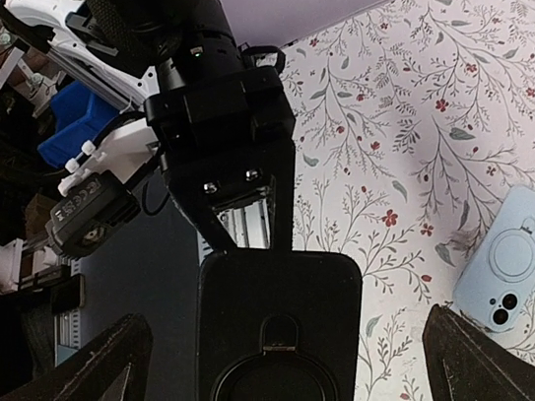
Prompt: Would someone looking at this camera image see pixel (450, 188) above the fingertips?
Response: Yep.

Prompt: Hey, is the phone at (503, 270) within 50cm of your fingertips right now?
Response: Yep.

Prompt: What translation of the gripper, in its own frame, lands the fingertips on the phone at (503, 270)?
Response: 22.6cm right, 13.0cm down, 14.2cm forward.

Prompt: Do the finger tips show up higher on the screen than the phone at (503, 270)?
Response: Nope.

